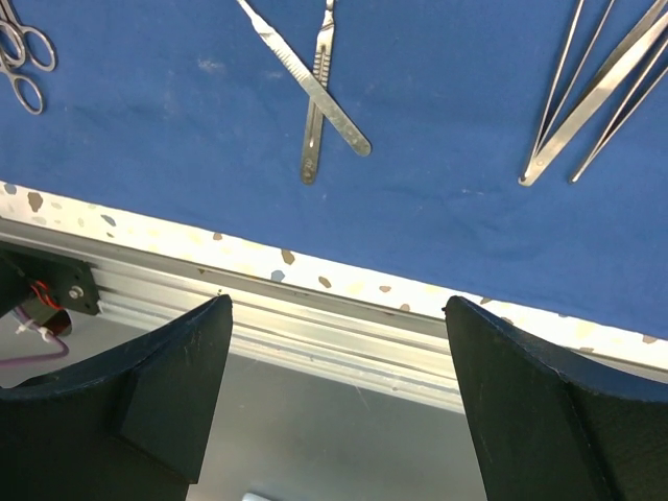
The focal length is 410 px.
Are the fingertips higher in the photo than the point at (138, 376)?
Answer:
yes
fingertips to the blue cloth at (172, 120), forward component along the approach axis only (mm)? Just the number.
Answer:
177
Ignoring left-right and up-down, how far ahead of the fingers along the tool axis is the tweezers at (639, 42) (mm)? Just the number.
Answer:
121
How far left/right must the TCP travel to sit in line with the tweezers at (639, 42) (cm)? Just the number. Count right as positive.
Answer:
+14.3
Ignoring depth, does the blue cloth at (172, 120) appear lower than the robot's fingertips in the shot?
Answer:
no
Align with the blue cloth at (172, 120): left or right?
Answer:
left
